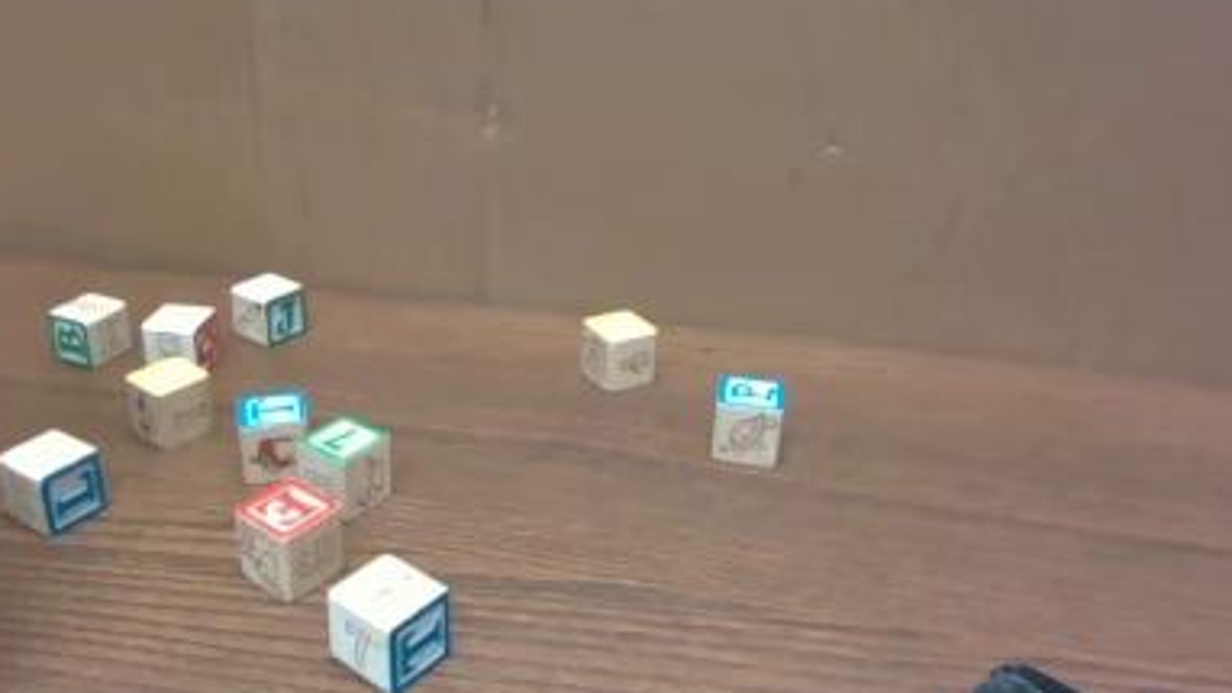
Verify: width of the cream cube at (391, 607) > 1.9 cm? Yes
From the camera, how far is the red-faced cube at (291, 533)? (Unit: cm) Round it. The camera is 39 cm from the red-faced cube at (291, 533).
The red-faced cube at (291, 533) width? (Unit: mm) Somewhere near 39 mm.
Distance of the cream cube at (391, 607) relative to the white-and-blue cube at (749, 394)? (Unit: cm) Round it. My estimate is 21 cm.
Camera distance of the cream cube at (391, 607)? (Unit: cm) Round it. About 35 cm.
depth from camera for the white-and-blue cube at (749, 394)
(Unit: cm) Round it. The camera is 48 cm from the white-and-blue cube at (749, 394).
